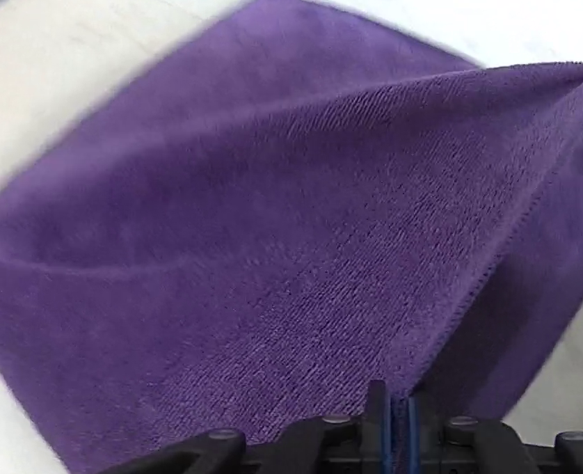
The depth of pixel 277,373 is 198 millimetres.
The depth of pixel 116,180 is 268 millimetres.
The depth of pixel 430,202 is 230 millimetres.
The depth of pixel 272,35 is 336 millimetres.
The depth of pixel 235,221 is 248 millimetres.
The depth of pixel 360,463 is 99 millimetres.
